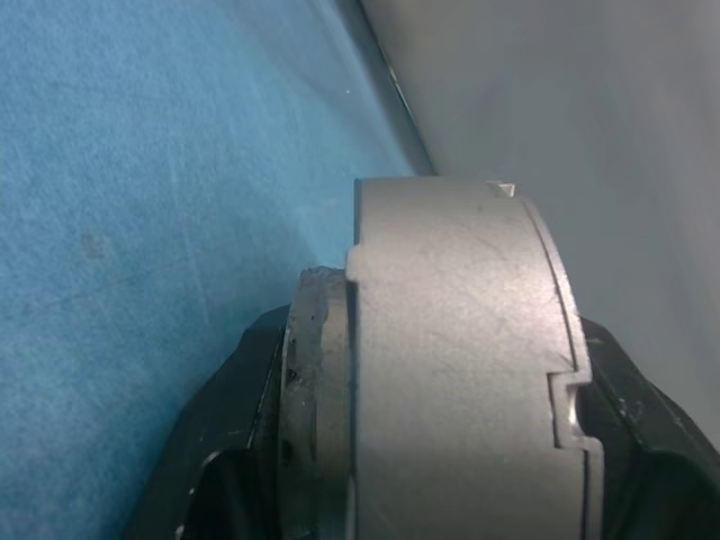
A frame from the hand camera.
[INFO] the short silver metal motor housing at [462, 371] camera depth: 0.059 m.
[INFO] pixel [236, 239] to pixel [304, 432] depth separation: 0.063 m.
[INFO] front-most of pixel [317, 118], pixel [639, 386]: Pixel [639, 386].
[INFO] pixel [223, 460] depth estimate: 0.061 m.
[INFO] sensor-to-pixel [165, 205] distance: 0.107 m.
